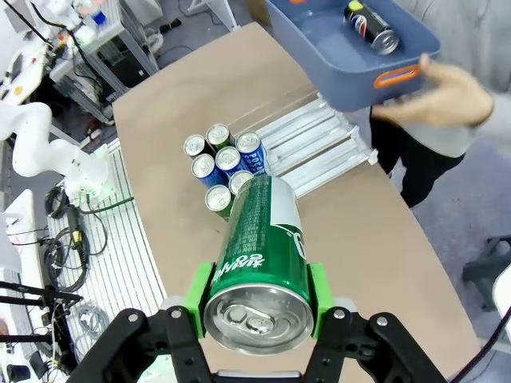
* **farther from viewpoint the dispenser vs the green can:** the dispenser
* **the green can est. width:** 0.044 meters
